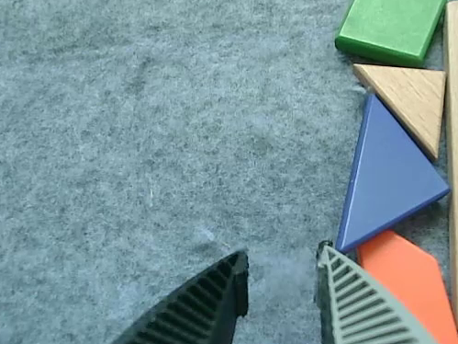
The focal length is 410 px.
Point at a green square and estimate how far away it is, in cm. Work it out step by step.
Pixel: (392, 18)
Edge pixels: (353, 1), (432, 32)
Size in pixels = sqrt((432 - 353)^2 + (32 - 1)^2) = 85 px
Real size: about 3.4 cm
Depth = focal length * real size / size in pixels = 410 * 3.4 / 85 = 16.4 cm
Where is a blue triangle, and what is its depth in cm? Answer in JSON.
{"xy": [396, 181], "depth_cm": 14.3}
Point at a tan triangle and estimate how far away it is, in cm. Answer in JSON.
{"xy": [412, 92], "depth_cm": 15.2}
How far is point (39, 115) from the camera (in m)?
0.197
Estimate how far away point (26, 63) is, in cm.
20.6
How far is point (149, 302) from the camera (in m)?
0.161
